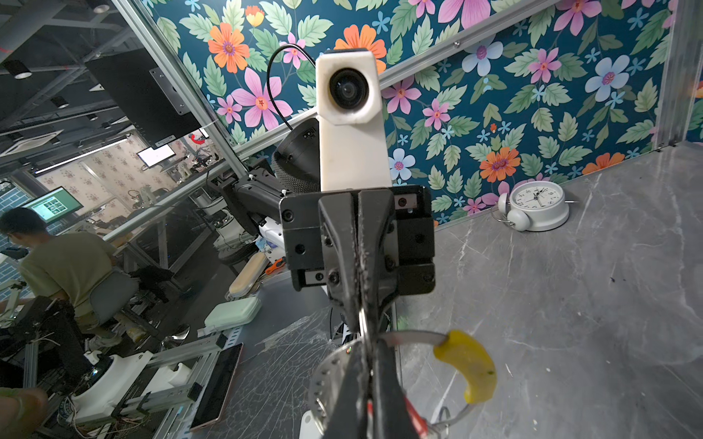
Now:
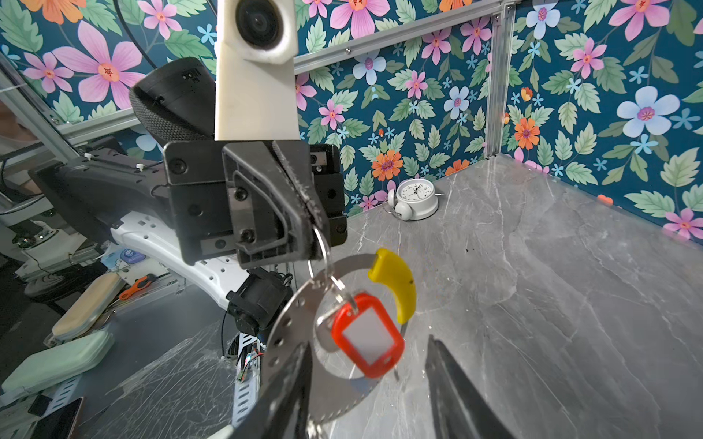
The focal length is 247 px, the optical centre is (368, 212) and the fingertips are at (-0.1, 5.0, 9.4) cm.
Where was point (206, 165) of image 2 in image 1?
[307, 214]
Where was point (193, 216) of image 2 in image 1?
[298, 253]
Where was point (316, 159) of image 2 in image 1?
[406, 202]
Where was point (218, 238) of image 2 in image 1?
[317, 272]
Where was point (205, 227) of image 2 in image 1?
[307, 263]
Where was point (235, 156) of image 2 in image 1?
[324, 210]
